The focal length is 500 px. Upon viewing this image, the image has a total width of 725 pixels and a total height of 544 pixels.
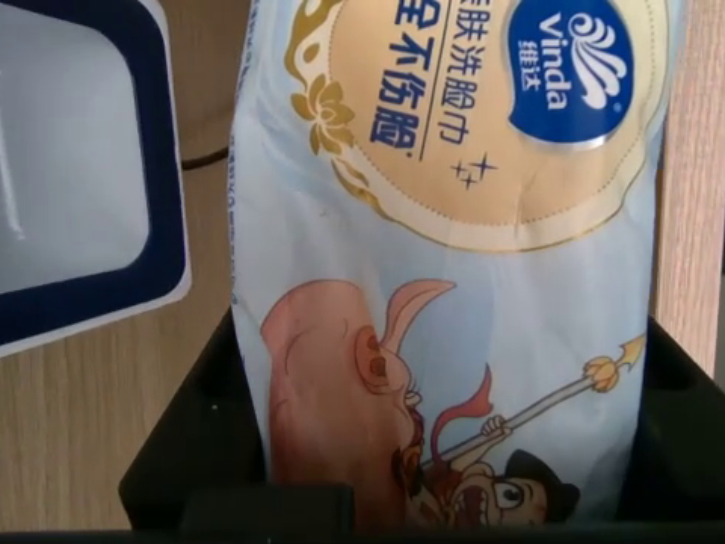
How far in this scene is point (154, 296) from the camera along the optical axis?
24.7 cm

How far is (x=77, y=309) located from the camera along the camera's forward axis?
0.208 metres

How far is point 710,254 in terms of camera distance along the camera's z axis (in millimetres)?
194

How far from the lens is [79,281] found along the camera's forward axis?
208 mm

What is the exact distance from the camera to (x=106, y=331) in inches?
8.76

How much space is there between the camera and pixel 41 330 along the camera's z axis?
0.632 feet
